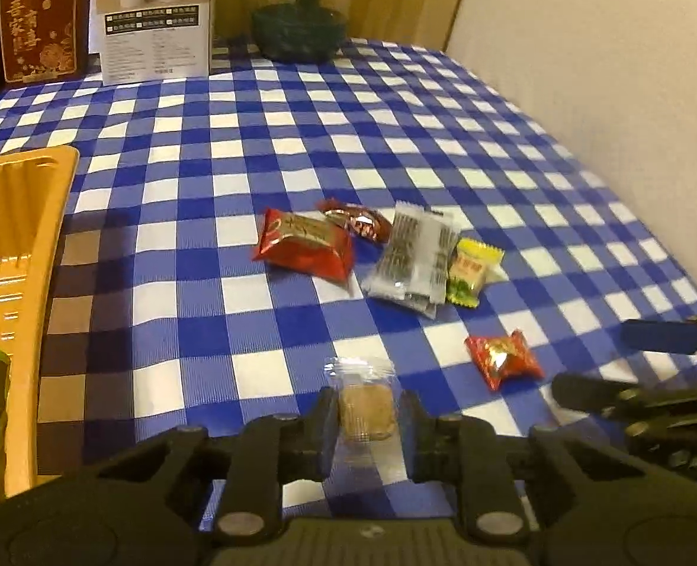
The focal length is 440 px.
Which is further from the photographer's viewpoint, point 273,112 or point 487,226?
point 273,112

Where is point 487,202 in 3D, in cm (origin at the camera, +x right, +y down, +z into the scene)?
(12.0, -7.1, 36.7)

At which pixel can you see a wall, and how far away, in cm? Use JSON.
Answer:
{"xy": [649, 93], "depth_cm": 36.2}

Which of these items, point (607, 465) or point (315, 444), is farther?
point (315, 444)

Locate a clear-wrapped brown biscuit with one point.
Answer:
(366, 411)

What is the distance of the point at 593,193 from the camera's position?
1.380 ft

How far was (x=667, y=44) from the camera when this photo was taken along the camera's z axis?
0.32m

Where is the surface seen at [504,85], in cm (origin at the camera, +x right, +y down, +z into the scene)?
(22.7, -29.4, 58.0)

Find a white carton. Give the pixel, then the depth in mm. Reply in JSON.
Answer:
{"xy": [158, 5], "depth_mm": 381}

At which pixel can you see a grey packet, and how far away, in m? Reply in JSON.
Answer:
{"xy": [417, 259], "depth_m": 0.265}

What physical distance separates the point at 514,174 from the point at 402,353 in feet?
0.87

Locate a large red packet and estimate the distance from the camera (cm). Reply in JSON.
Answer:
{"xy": [304, 244], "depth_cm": 25.3}

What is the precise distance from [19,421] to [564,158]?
54.4 centimetres

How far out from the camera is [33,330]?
0.464 feet

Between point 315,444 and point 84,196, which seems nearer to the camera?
point 315,444

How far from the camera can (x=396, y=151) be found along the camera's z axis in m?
0.40

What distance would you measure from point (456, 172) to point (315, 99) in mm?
178

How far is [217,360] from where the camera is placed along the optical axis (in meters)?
0.22

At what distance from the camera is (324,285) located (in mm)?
268

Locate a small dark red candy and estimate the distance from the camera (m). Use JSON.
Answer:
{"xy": [357, 219], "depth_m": 0.297}

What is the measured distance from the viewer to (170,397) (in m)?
0.20

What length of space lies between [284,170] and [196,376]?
197 millimetres

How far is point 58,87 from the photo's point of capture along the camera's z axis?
41.5 centimetres
